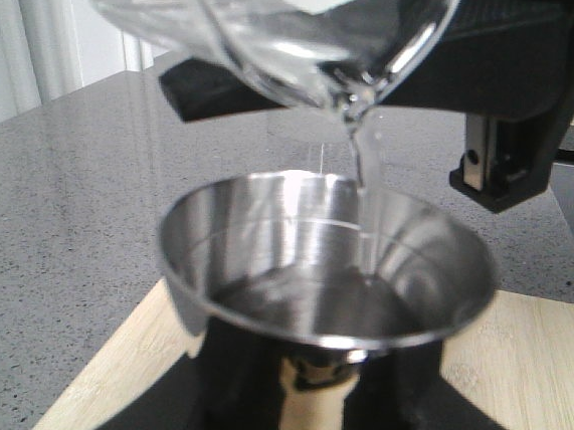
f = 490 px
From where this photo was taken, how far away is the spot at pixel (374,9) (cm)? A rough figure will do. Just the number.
8

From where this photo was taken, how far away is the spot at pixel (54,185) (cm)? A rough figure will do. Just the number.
47

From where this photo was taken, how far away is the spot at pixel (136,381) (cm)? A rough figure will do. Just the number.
25

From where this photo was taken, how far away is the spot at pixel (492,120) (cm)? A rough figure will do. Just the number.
11

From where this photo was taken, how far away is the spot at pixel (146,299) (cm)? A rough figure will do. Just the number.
31

